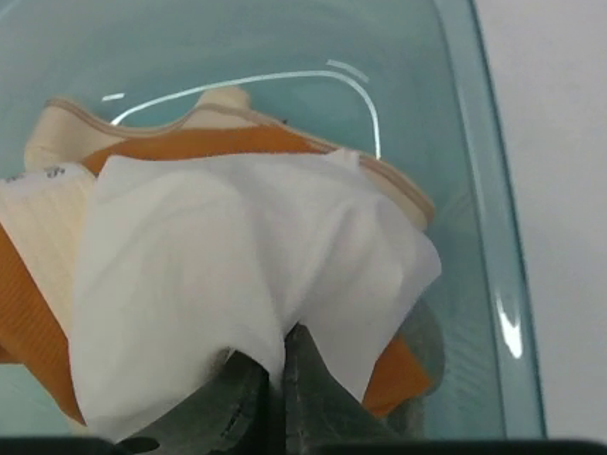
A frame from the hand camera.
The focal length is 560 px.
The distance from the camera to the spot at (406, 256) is 16.3 cm.
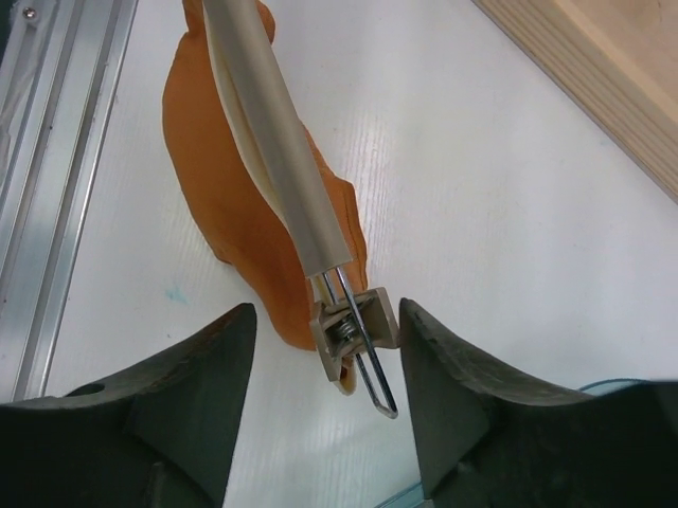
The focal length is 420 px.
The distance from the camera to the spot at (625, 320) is 34.2 cm.
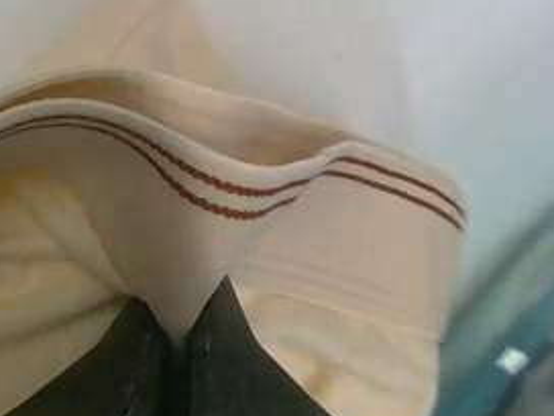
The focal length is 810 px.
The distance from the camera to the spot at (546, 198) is 29.6 cm.
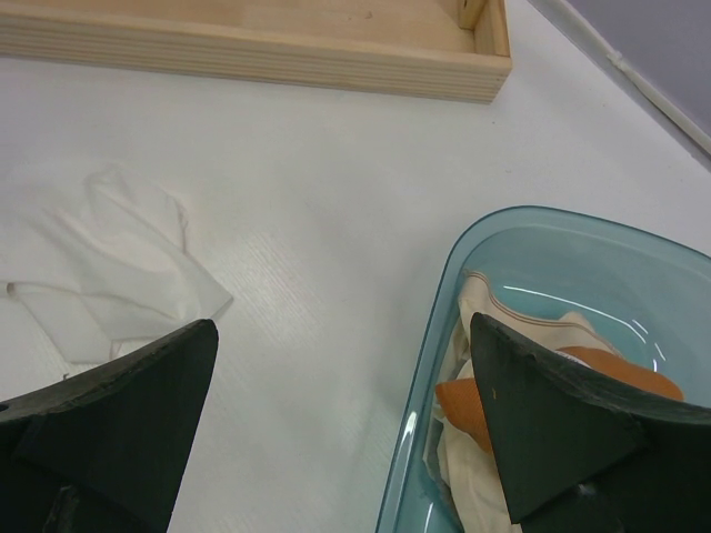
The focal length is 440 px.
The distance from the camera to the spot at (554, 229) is 34.4 cm.
